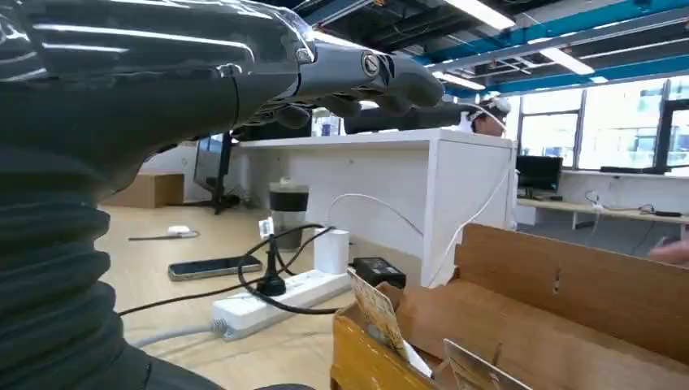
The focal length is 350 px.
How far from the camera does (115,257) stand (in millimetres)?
662

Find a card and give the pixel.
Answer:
(377, 313)

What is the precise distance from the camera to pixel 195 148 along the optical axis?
151.1cm

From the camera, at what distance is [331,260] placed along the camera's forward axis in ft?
1.679
